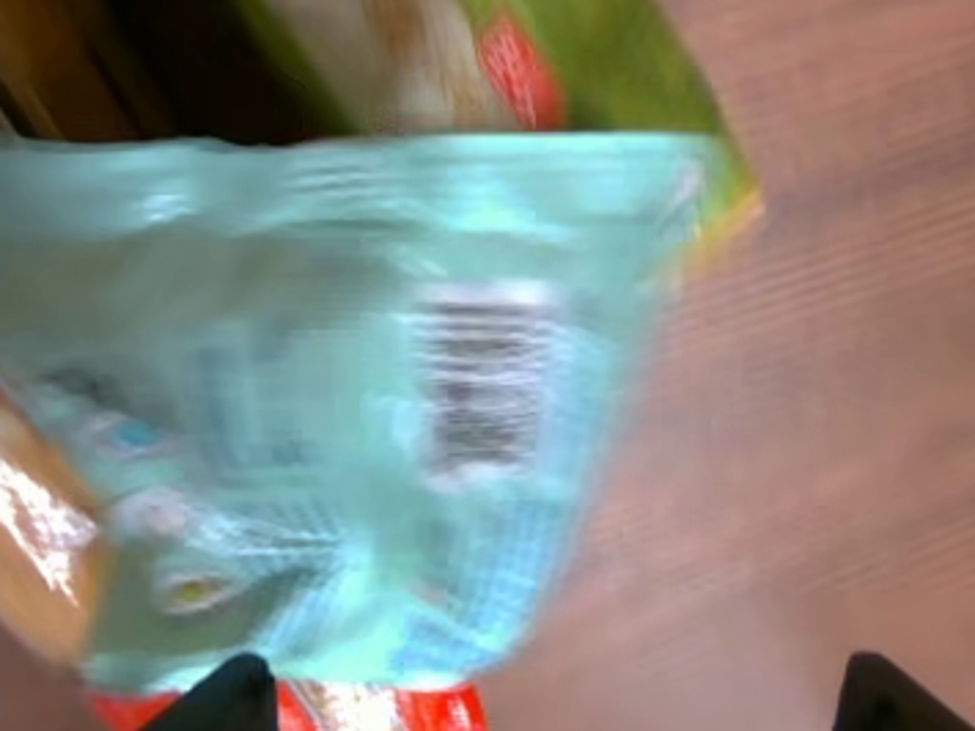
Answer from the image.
Query: Camera-relative depth: does the barcode move closer or farther to get to the red pasta packet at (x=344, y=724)?
A. closer
B. farther
Result: B
Query: Using the barcode as the anchor, which vertical direction in the image is the red pasta packet? Select up or down.
A. up
B. down
Result: B
Query: In this gripper camera view, is the barcode narrow enough to fit between fingers that open to 3cm?
A. No
B. Yes
Result: B
